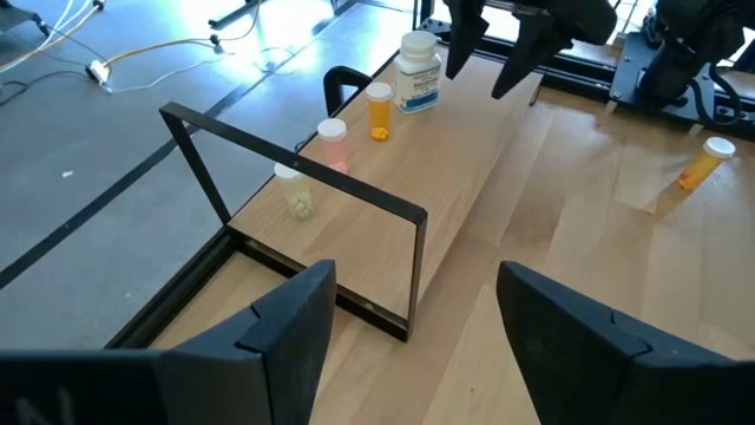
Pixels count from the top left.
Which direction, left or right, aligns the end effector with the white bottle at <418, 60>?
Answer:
right
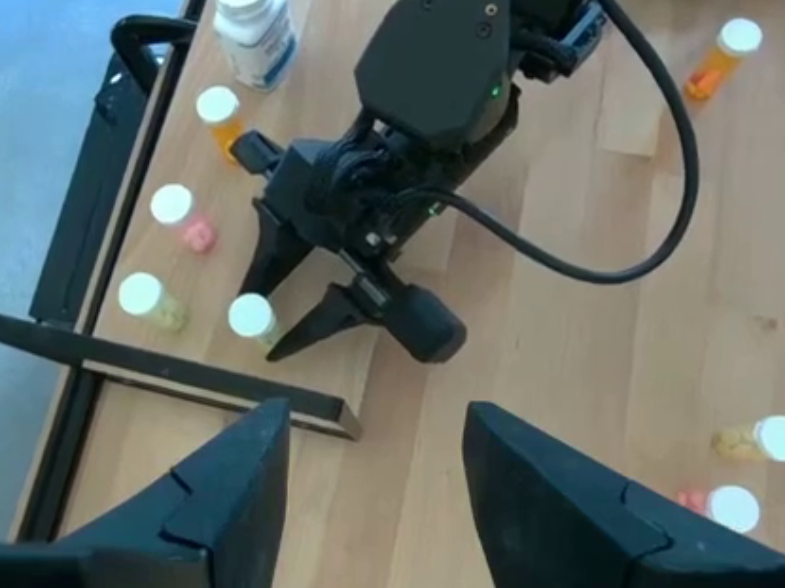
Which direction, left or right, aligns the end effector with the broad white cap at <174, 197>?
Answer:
left
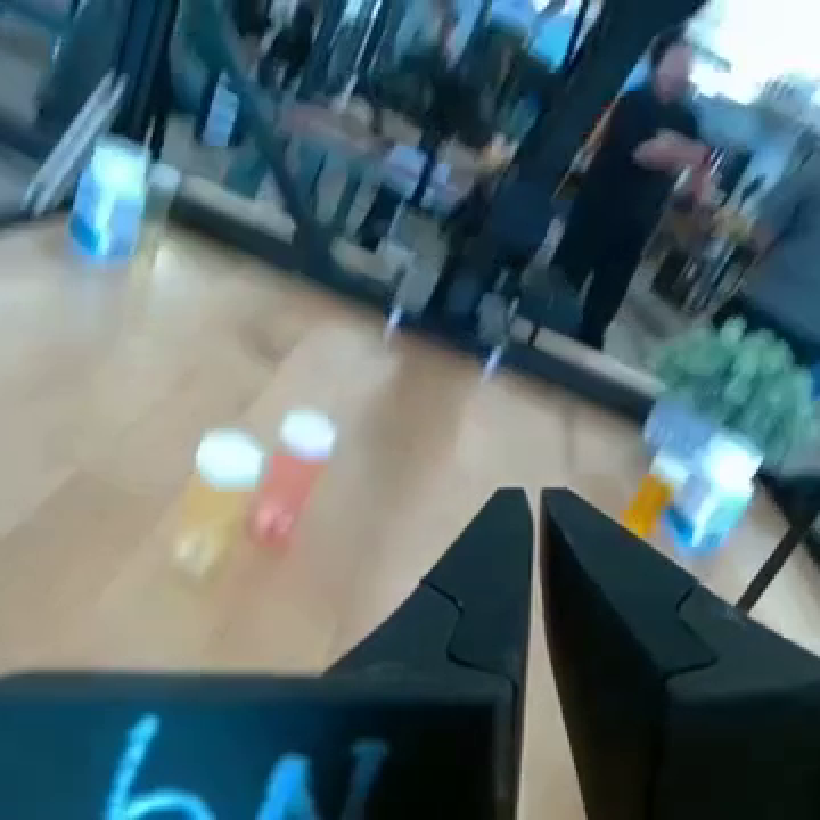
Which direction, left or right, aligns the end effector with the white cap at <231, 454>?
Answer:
left
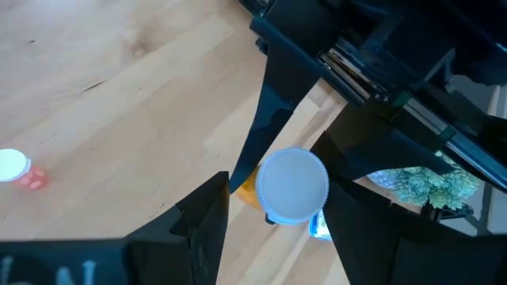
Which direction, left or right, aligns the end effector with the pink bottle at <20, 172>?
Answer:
left
